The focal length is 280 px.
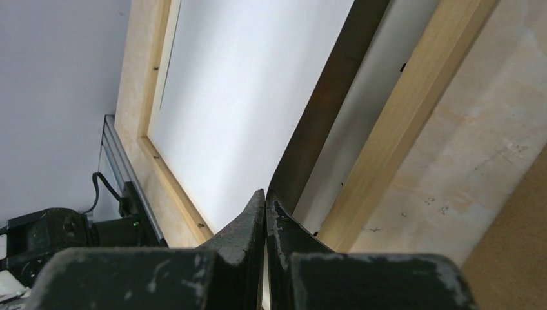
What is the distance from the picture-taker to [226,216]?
0.262 metres

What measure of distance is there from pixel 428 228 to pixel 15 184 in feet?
2.467

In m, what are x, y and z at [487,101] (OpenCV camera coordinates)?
(0.089, -0.023, 0.114)

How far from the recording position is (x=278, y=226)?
0.309 ft

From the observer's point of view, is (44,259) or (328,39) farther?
(44,259)

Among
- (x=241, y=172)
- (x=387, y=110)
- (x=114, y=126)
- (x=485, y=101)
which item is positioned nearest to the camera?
(x=485, y=101)

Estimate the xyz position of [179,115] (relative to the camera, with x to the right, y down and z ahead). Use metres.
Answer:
(-0.113, -0.050, 0.333)

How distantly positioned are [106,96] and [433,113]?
626 millimetres

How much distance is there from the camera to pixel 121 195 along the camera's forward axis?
0.518 m

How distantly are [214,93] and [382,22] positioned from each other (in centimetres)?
17.3

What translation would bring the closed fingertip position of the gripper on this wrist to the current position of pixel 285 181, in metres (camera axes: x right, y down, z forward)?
(0.012, -0.004, 0.045)

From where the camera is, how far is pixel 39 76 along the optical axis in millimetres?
492

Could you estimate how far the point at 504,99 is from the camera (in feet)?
0.362

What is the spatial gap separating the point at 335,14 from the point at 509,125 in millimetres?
109

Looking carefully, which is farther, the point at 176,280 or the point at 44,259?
the point at 44,259

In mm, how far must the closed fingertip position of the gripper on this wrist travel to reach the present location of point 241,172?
99

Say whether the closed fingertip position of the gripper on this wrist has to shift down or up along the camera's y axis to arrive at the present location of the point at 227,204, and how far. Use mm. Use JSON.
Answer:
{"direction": "down", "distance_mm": 24}

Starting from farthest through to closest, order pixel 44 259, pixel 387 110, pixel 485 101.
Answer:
1. pixel 44 259
2. pixel 387 110
3. pixel 485 101

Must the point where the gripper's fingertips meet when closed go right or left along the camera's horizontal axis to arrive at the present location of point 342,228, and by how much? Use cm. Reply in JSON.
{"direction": "right", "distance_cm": 4.3}

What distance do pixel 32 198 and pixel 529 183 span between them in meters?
0.810

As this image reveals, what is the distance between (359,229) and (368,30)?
11.1 cm

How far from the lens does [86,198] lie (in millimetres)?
687

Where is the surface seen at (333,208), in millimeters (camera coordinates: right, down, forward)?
(35, 30, 162)

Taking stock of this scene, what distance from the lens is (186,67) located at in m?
0.318

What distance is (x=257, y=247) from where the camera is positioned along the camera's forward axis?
0.269 feet

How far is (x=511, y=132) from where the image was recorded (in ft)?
0.357

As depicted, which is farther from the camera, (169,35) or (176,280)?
(169,35)
